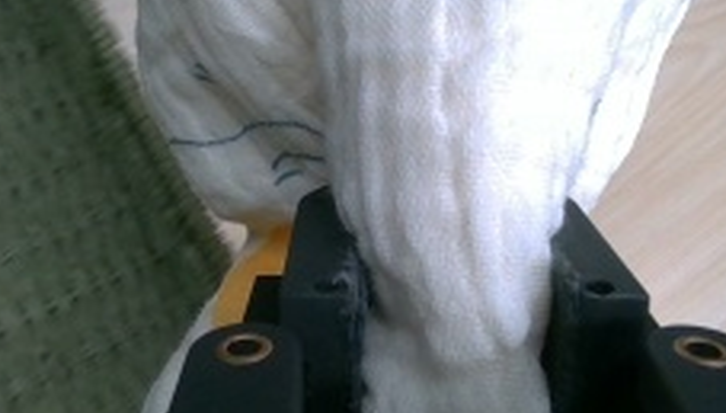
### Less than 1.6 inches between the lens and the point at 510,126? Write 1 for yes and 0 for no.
0

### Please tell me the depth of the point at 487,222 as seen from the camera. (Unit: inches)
about 3.2 inches

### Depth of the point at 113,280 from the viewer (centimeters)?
about 27.6 centimeters

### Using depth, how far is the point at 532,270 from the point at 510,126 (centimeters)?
about 1.7 centimeters

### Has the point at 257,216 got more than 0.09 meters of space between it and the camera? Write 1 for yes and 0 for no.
1

